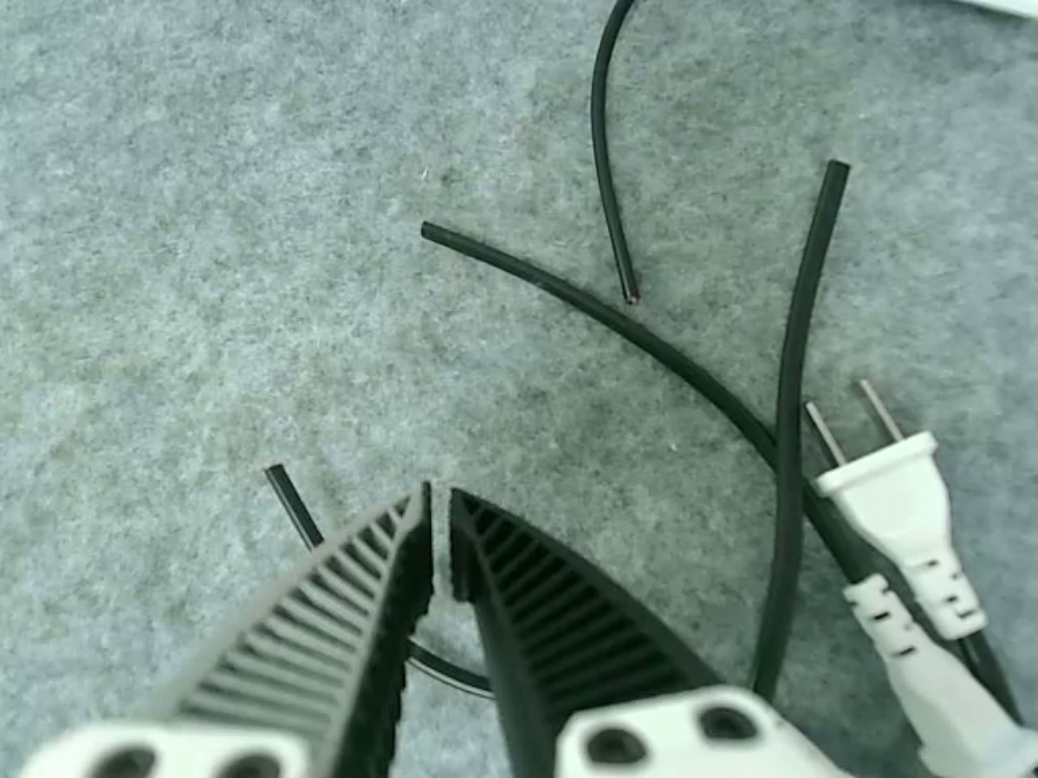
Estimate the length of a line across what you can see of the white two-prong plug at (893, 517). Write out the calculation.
True size ~ 1.8 cm
Edges: (867, 541), (940, 477)
Size in pixels = sqrt((940 - 867)**2 + (541 - 477)**2) = 97 px
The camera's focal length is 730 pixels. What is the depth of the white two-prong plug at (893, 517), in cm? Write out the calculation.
Distance from the camera = focal length * true size / size in pixels = 730 * 1.8 / 97 = 13.5 cm
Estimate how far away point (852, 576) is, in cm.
14.2
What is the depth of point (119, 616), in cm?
16.8
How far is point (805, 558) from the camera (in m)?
0.148
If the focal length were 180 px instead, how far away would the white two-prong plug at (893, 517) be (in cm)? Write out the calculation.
Distance from the camera = focal length * true size / size in pixels = 180 * 1.8 / 97 = 3.3 cm
